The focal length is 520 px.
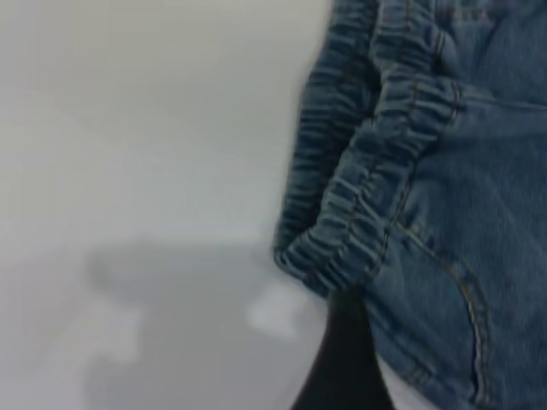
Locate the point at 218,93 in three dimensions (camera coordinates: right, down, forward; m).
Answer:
(-0.034, -0.066, 0.291)

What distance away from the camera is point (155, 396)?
263 mm

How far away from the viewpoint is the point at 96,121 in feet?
0.908

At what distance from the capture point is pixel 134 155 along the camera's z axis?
0.278 m

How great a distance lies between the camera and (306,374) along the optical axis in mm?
277

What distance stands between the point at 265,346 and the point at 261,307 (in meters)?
0.020

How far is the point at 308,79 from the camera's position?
0.984 feet

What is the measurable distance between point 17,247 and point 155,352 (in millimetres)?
86

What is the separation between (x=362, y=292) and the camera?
27.4 cm

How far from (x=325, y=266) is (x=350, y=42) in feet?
0.431

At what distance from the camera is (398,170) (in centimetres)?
28.4

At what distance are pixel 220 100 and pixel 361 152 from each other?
0.083m

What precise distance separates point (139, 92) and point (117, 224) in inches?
2.84

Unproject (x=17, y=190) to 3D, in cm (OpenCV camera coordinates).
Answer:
(-13.1, -1.0, 26.5)

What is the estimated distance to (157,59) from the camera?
28.7 cm

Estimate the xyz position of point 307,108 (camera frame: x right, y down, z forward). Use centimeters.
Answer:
(1.6, -5.8, 29.5)

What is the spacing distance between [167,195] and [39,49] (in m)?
0.101

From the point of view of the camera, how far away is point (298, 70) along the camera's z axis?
0.301 m
